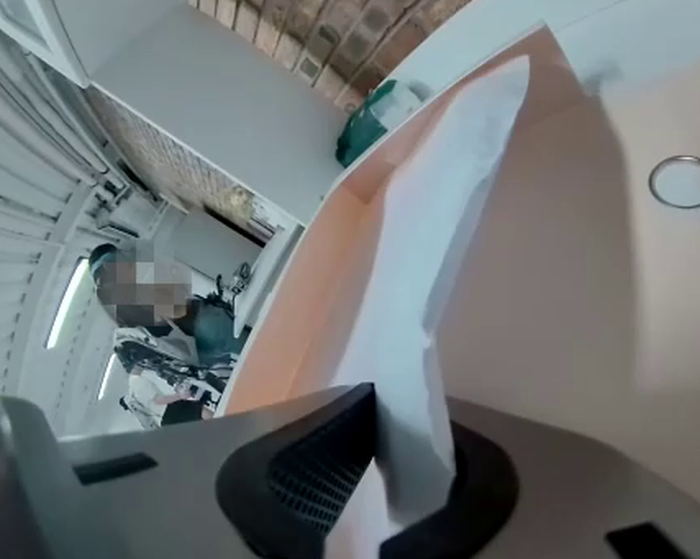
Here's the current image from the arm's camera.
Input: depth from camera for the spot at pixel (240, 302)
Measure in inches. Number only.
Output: 53.6
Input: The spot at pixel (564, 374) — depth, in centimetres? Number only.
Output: 6.2
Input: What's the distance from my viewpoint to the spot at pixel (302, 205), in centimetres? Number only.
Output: 40.9
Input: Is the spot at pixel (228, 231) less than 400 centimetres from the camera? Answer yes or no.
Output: Yes
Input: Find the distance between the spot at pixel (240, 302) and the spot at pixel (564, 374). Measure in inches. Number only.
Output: 58.0
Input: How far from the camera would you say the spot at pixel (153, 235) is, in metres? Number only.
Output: 2.465
